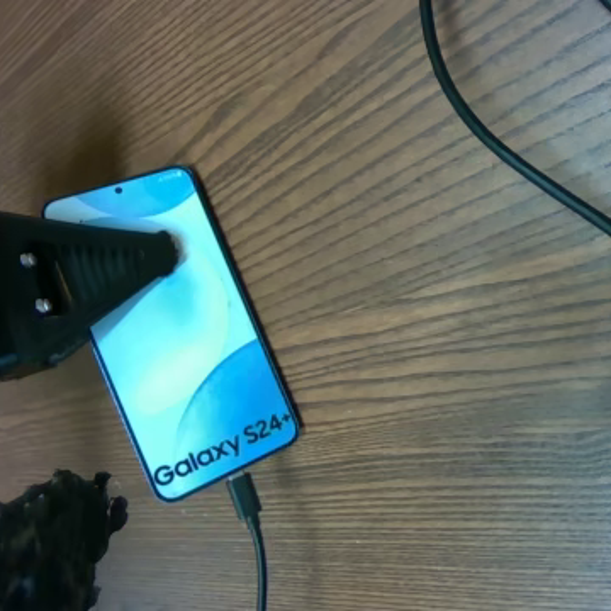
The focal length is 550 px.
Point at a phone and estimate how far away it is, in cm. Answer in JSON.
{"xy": [185, 357], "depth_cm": 28.1}
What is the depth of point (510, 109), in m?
0.21
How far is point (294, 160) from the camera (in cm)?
26.4
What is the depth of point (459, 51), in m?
0.22
